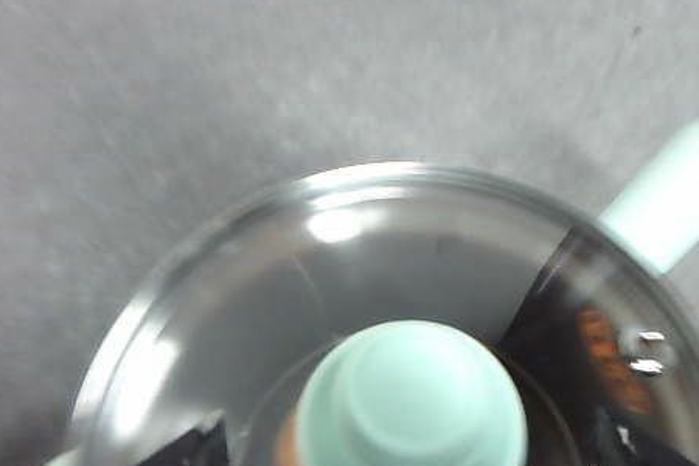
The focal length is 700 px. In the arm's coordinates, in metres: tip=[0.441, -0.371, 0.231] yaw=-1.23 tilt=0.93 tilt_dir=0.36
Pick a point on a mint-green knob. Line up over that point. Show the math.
Mint-green knob: pixel (412, 431)
Going straight down, the gripper lands at: (419, 447)
Error right in the image ~ -0.001 m
Error up in the image ~ 0.003 m
Image right, in the arm's axes = (cos(yaw), sin(yaw)) = (cos(-1.23), sin(-1.23)) = (0.334, -0.942)
Image up, in the arm's axes = (-sin(yaw), cos(yaw)) = (0.942, 0.334)
Move = error right * image right + error up * image up = -0.001 * (0.334, -0.942) + 0.003 * (0.942, 0.334) = (0.002, 0.002) m
Goal = tip + move = (0.441, -0.371) + (0.002, 0.002) = (0.443, -0.369) m
Distance to move = sqrt(0.002**2 + 0.002**2) = 0.003 m
Lined up to begin with (within 0.02 m)? 0.003 < 0.02, so yes
